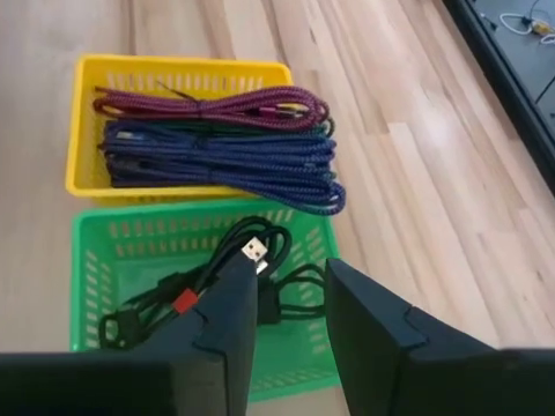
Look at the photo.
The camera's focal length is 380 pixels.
- viewer distance to the point at [486, 133] (metres): 0.400
- the point at [540, 242] z distance from camera (metres): 0.349
- the point at [169, 194] depth (from camera) (metres): 0.222
- the point at [345, 222] distance from lens (metres): 0.309
- the point at [228, 72] depth (metres): 0.285
- the point at [343, 354] z distance from camera (metres): 0.089
- measured depth of the point at [450, 314] (metres): 0.295
